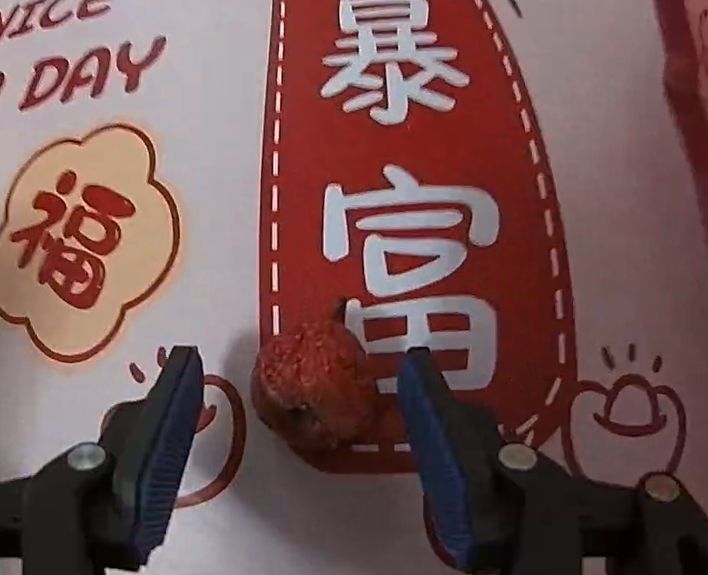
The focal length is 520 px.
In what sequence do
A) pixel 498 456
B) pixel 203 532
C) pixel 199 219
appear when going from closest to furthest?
1. pixel 498 456
2. pixel 203 532
3. pixel 199 219

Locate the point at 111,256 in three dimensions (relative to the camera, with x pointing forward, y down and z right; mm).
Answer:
(153, -9, -79)

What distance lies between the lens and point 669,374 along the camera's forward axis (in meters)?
0.134

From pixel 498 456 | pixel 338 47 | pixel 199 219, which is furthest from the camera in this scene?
pixel 338 47

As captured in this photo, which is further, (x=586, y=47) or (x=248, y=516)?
(x=586, y=47)

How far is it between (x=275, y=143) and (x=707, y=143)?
13.1 centimetres

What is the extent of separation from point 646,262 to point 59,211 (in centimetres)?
20.2

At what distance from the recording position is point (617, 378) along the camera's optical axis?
13.5cm

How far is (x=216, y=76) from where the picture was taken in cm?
17.7

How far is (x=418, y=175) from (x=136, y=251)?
94 millimetres

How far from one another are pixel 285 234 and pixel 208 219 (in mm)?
26

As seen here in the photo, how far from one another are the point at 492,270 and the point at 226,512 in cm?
10.2

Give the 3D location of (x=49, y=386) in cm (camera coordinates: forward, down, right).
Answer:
(13.9, 3.4, -9.4)

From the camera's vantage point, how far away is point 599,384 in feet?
0.441

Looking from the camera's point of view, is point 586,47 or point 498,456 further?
point 586,47

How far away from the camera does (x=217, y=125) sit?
0.169 metres

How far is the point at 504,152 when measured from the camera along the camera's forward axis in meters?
0.161

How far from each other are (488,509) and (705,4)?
15.4 cm

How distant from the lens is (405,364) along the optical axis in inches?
4.63

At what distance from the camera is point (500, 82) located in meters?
0.171

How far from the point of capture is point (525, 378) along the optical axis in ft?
0.447

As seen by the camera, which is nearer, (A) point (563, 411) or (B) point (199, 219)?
(A) point (563, 411)

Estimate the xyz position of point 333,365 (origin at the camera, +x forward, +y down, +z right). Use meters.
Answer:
(0.113, 0.017, -0.004)
